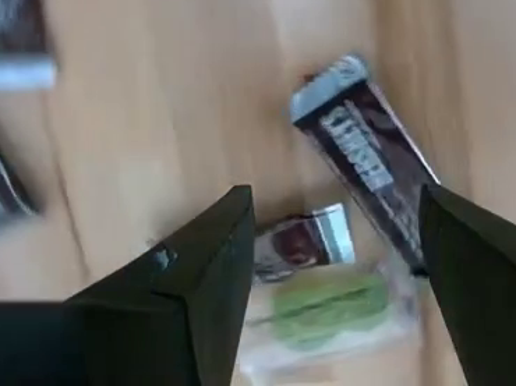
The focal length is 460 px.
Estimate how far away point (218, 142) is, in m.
0.163
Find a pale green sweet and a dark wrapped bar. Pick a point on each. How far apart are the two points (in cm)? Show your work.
Pale green sweet: at (328, 305), depth ≈ 16.7 cm
Dark wrapped bar: at (366, 155), depth ≈ 15.0 cm
Offset across the image ≈ 5.7 cm
Depth offset = 16.7 - 15.0 = 1.7 cm
Total distance = √(offset across the image² + depth offset²) = √(5.7² + 1.7²) = 5.9 cm
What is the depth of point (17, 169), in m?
0.174
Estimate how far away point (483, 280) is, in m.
0.077
